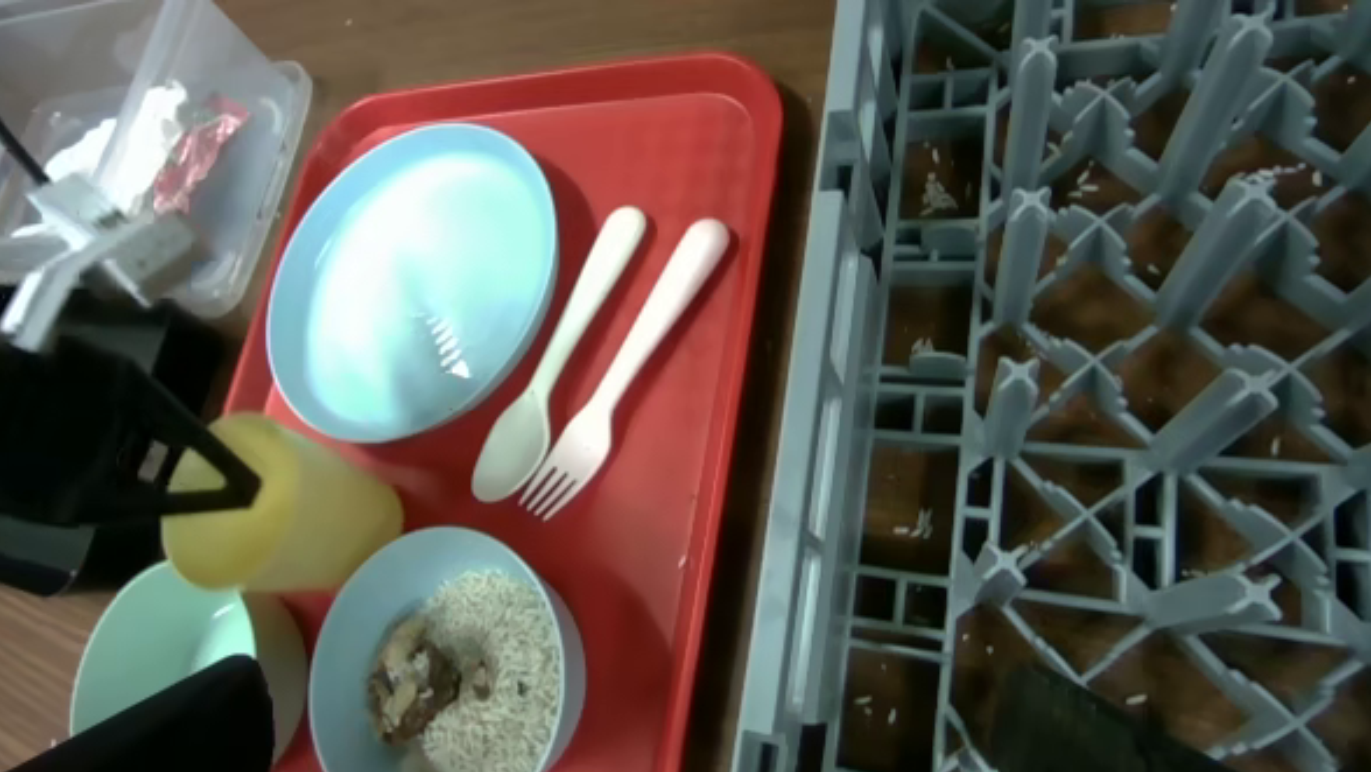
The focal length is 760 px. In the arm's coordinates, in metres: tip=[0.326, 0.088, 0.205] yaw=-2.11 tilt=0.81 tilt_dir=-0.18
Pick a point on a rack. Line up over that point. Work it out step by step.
Rack: pixel (1199, 351)
Going straight down, the gripper lands at: (788, 682)
Error right in the image ≈ 0.137 m
Error up in the image ≈ 0.110 m
Image right, in the arm's axes = (cos(yaw), sin(yaw)) = (cos(-2.11), sin(-2.11)) = (-0.513, -0.858)
Image up, in the arm's axes = (-sin(yaw), cos(yaw)) = (0.858, -0.513)
Move = error right × image right + error up × image up = 0.137 × (-0.513, -0.858) + 0.110 × (0.858, -0.513) = (0.024, -0.174) m
New position = tip + move = (0.326, 0.088) + (0.024, -0.174) = (0.350, -0.086) m
Distance to move = √(0.024² + (-0.174)²) = 0.176 m
Lined up to begin with (within 0.02 m)? 0.176 ≥ 0.02, so no
